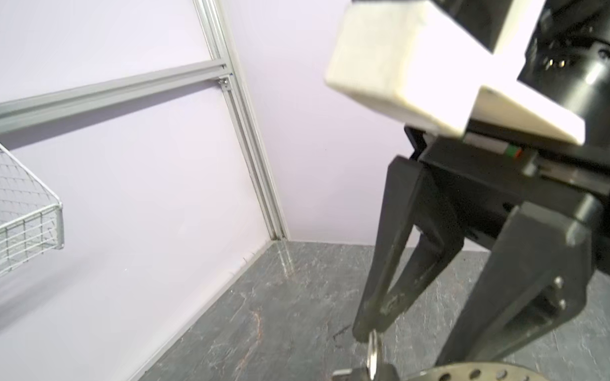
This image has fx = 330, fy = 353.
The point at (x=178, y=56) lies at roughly 68 centimeters from the camera.
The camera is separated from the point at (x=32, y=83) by 50 centimeters.
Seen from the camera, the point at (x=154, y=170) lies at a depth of 65 centimeters.
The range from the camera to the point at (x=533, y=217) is 10 centimeters.
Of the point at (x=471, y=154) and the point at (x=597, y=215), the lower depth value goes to the point at (x=597, y=215).
